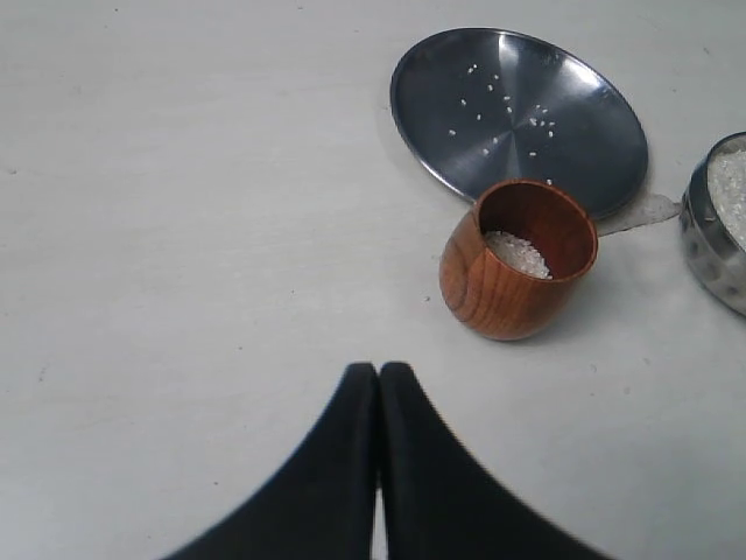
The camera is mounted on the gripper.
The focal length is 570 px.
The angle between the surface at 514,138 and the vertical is 84 degrees.
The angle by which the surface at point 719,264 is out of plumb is 9 degrees.
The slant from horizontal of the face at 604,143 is 20 degrees.
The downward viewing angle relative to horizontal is 58 degrees.
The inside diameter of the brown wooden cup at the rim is 0.06 m.
